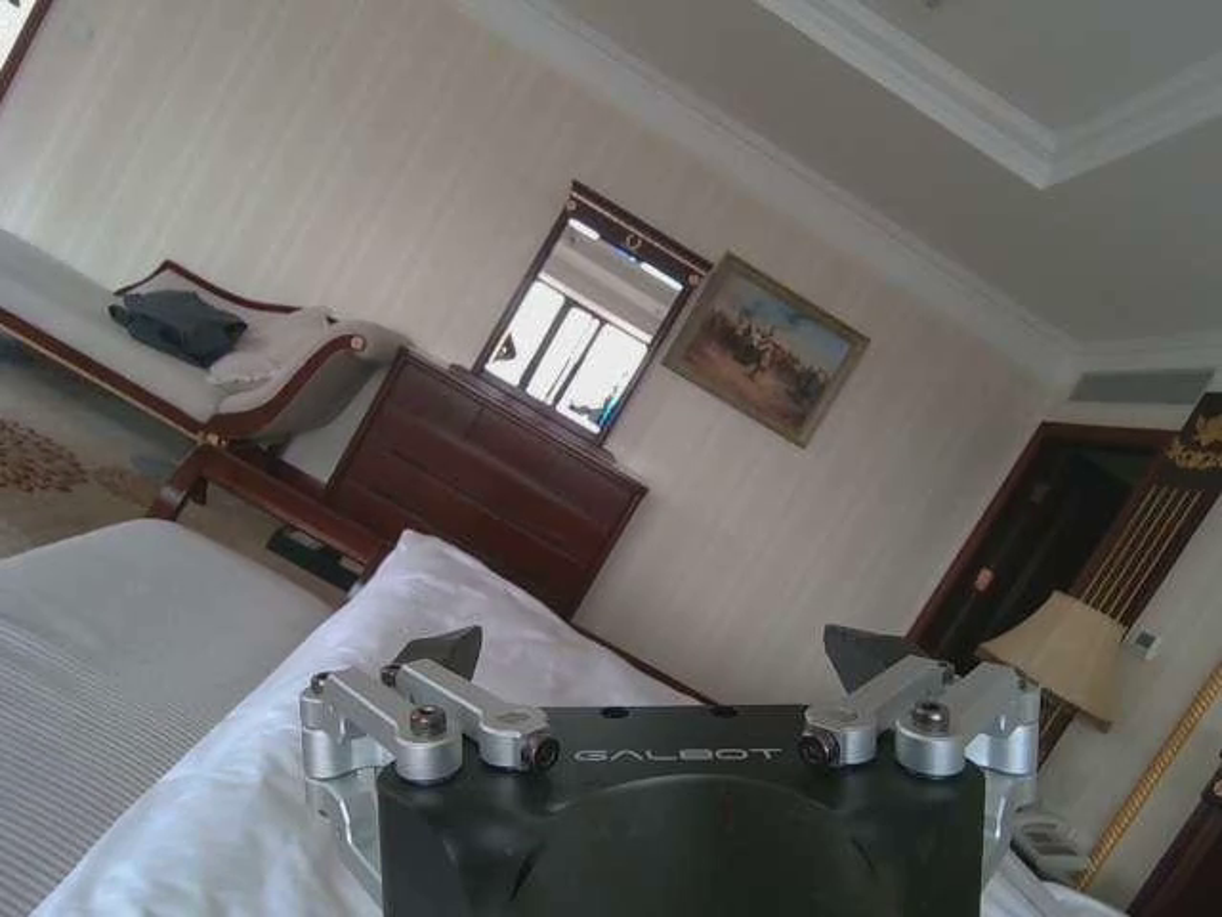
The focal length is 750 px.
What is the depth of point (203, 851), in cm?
59.6
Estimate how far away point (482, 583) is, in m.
1.54
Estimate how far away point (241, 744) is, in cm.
78.0
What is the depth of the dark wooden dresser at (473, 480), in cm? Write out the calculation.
Real span ≈ 113.0 cm
Edge pixels: (364, 421), (607, 553)
Span in the image = √((607 - 364)² + (553 - 421)²) = 277 px
Depth = focal length · real span / span in the image = 750 · 113.0 / 277 = 306.0 cm
